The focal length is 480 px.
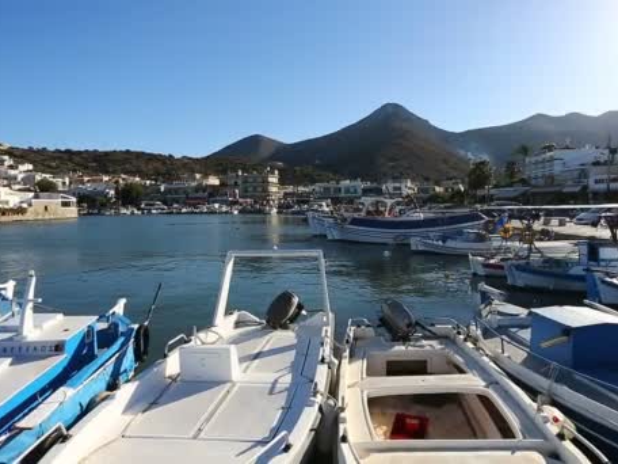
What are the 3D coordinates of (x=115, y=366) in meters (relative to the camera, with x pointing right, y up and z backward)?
(-4.63, -3.25, -11.90)

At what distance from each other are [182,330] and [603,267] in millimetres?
19284

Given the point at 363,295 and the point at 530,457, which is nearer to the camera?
the point at 530,457

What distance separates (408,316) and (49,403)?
6.97 m

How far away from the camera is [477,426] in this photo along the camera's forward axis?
742 cm

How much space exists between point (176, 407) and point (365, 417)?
2672 mm

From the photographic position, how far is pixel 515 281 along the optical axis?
26.1 metres

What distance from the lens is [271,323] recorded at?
11.4 metres

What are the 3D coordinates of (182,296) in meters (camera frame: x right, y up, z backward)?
(-6.84, -3.50, -26.65)

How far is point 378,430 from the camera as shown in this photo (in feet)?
23.9

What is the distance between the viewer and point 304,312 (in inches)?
489

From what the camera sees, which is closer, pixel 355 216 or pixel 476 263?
pixel 476 263

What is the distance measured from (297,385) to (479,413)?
2937 mm

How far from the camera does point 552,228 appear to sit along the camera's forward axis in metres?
52.6

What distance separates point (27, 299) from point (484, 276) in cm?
2604

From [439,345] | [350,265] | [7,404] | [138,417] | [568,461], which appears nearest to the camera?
[568,461]

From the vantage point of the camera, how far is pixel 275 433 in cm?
619

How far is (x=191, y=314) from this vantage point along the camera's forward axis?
22.2m

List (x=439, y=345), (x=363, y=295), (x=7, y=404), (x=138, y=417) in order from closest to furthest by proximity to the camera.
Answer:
(x=138, y=417) < (x=7, y=404) < (x=439, y=345) < (x=363, y=295)

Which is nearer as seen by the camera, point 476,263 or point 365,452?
point 365,452

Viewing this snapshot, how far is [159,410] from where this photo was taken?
686 centimetres

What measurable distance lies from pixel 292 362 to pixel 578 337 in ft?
18.4

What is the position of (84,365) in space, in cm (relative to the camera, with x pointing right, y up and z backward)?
(-494, -296, -1098)
